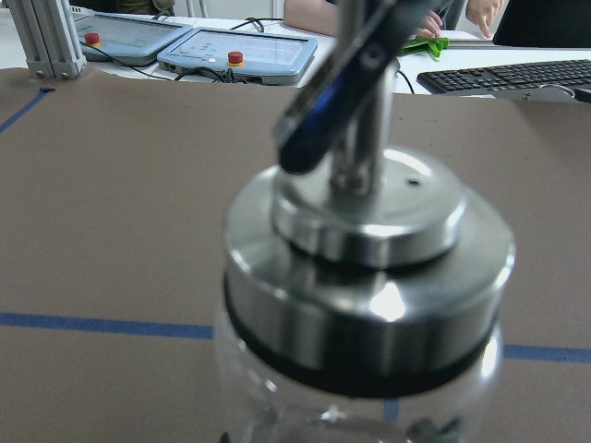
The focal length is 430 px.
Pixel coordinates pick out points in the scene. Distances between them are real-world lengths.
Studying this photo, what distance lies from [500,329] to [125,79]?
1.780 ft

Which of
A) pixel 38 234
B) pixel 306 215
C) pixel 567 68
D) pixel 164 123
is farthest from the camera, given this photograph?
pixel 567 68

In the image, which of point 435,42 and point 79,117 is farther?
point 435,42

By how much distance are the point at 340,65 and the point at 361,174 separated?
0.047 metres

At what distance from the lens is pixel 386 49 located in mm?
132

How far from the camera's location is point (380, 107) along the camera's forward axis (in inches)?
5.94

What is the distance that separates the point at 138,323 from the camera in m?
0.281

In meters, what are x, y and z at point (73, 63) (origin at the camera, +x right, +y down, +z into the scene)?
(-0.288, -0.203, 0.551)

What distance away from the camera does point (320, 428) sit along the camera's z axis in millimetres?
199

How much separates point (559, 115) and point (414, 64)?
0.458 m

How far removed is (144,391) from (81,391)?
0.036 metres

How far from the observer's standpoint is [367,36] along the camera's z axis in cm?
13.0

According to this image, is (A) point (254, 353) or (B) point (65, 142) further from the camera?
(B) point (65, 142)

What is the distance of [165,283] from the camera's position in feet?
1.009

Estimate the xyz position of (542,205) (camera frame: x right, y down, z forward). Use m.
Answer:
(0.229, -0.014, 0.397)

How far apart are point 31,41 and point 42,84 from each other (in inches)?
2.03

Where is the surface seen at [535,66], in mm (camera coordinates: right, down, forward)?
(507, -326, 906)

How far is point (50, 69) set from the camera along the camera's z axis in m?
0.554

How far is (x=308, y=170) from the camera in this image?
149 mm

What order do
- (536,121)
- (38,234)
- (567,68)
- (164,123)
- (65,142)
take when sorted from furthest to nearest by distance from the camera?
1. (567,68)
2. (536,121)
3. (164,123)
4. (65,142)
5. (38,234)

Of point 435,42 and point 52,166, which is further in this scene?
point 435,42

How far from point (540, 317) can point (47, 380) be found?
320 mm

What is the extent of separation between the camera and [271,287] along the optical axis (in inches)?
6.24
